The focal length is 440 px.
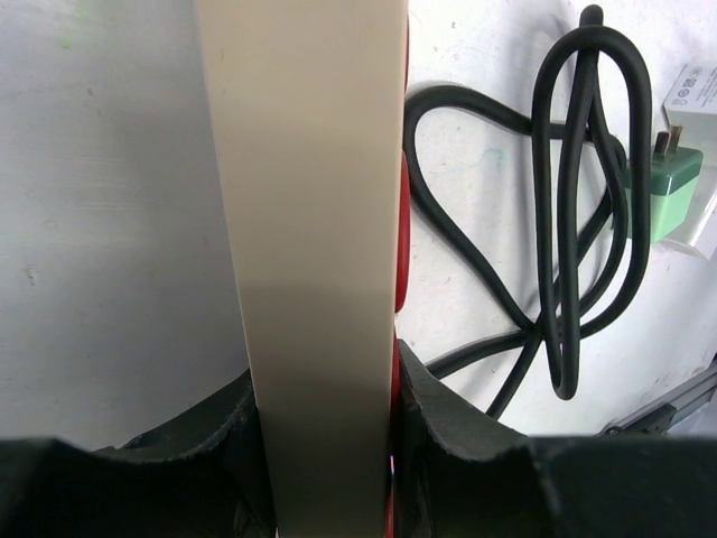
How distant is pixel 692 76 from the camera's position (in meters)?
0.23

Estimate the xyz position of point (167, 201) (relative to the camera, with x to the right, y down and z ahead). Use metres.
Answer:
(-0.051, -0.018, 0.112)

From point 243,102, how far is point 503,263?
0.547 ft

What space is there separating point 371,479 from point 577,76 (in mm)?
152

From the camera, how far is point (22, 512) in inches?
1.32

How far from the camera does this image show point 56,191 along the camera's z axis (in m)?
0.10

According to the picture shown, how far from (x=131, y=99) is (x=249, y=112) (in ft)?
0.17

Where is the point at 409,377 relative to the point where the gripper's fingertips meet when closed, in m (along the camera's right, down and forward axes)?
(0.019, 0.001, -0.042)

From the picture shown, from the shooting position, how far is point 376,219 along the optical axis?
0.07 metres

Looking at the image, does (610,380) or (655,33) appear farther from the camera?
(610,380)

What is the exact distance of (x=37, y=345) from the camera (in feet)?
0.35

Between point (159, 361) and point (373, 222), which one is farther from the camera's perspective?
point (159, 361)

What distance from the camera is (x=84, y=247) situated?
105mm

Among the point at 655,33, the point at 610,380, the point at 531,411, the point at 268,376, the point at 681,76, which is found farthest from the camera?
the point at 610,380

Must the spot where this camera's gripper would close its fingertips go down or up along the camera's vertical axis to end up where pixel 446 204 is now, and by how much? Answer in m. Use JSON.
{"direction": "up", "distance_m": 0.051}

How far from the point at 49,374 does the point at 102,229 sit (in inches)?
1.61

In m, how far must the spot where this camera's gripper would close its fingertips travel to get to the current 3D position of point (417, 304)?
0.05

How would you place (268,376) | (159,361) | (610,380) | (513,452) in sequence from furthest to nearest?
(610,380) > (159,361) > (268,376) > (513,452)

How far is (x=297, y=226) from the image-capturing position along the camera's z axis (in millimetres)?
74

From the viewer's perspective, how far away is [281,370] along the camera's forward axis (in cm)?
8.7

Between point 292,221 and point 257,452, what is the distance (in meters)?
0.05

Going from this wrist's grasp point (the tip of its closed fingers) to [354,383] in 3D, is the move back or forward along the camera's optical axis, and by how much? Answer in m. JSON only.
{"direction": "back", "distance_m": 0.058}

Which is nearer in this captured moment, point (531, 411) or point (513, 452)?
point (513, 452)

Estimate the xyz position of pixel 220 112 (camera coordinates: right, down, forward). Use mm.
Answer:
(-22, -24, 65)

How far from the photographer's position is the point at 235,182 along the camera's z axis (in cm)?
7.0

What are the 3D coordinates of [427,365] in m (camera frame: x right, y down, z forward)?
(0.029, 0.043, 0.202)

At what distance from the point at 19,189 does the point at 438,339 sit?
0.16 m
